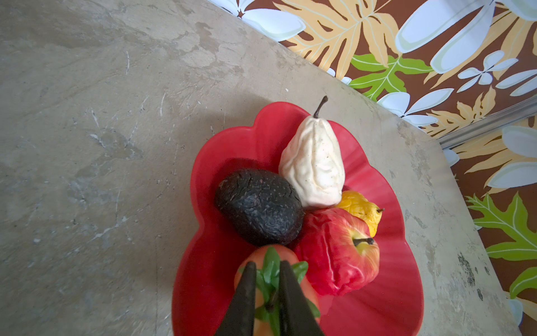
Is the gripper going to be short of the red apple at <338, 249> even after moving 1 in in the direction it points? yes
What lateral offset separates the red apple at <338, 249> from the gripper's fingertips? Report lengths in inches. A rough figure will do. right by 2 in
Measure the gap from the fingertips to the avocado. Report lengths in inches. A rough figure will do. around 2 in
